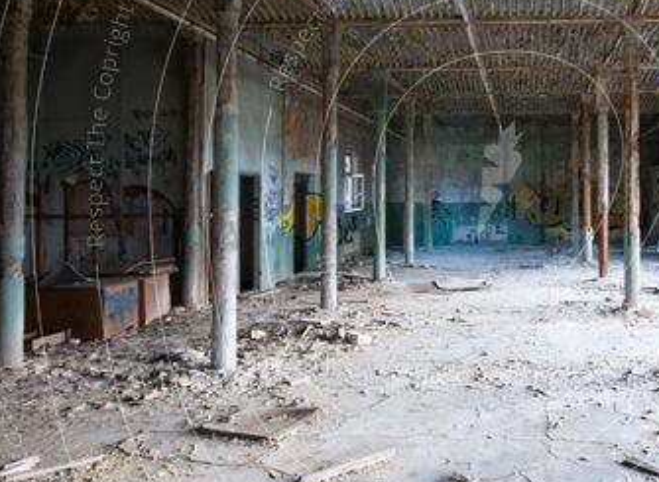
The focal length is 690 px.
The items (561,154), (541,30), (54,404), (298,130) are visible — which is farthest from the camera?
(561,154)

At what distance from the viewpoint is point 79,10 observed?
1462 cm

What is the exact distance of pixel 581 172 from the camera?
25778mm

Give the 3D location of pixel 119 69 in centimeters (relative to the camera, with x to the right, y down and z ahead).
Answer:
(-396, -343, 1519)

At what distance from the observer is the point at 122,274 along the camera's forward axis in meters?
13.6

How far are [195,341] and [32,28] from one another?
7857mm

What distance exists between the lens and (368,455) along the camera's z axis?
19.0ft

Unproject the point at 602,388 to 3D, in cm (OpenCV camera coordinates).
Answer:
(310, 169, 736)

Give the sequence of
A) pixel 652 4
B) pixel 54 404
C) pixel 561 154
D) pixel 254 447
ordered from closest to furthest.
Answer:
pixel 254 447 → pixel 54 404 → pixel 652 4 → pixel 561 154

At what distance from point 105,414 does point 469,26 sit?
29.5 ft

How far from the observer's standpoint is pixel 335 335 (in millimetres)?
11192

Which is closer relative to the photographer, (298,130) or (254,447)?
(254,447)

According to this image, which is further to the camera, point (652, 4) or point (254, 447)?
point (652, 4)

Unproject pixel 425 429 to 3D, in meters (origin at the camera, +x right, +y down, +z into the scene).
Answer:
(0.94, 1.77, 6.47)

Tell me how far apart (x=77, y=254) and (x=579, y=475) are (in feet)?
40.7

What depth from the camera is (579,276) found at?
60.1 feet

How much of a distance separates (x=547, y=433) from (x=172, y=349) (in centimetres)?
619

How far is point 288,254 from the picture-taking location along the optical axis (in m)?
19.8

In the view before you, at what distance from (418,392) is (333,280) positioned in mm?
6323

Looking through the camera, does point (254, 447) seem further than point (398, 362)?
No

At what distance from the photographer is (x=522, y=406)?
22.8ft

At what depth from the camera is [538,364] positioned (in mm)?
8672

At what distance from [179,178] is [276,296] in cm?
345
